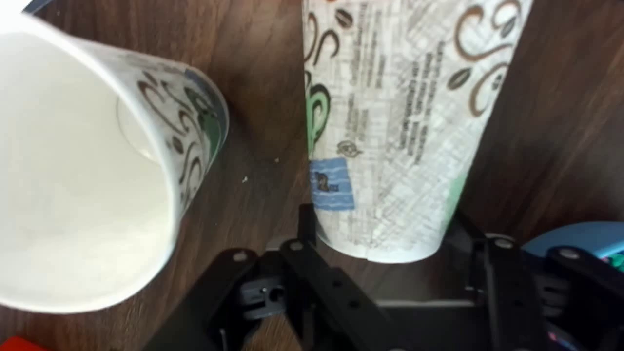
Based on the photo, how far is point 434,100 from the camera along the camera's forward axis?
10.4 cm

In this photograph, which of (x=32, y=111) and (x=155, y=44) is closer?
(x=32, y=111)

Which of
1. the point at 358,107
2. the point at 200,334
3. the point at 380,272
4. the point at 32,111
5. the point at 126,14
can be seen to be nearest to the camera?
the point at 200,334

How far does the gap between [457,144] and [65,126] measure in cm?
16.4

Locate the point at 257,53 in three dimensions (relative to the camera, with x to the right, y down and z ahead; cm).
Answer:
(-3.0, -6.6, 19.1)

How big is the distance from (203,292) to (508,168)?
0.186 meters

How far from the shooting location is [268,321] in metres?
0.260

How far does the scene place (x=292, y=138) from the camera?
0.207 metres

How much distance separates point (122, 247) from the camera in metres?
0.134

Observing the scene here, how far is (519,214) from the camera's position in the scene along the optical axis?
221 mm

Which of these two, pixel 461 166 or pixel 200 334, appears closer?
pixel 200 334

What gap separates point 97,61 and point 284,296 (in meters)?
0.087

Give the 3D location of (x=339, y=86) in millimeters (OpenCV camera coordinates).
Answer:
(8, -28, 107)

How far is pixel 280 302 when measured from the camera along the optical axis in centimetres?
11.9

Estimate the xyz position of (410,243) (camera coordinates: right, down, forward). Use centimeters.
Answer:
(3.8, 2.5, 13.9)

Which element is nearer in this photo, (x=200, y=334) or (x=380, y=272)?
(x=200, y=334)

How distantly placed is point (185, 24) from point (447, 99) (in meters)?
0.146

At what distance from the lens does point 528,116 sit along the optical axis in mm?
198

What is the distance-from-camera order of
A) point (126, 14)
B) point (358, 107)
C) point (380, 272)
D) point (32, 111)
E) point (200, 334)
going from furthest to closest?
1. point (380, 272)
2. point (126, 14)
3. point (32, 111)
4. point (358, 107)
5. point (200, 334)

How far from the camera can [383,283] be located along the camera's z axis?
0.803 feet

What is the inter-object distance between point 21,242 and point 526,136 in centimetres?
24.1

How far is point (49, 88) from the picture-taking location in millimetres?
144

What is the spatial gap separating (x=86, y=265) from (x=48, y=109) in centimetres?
7.0
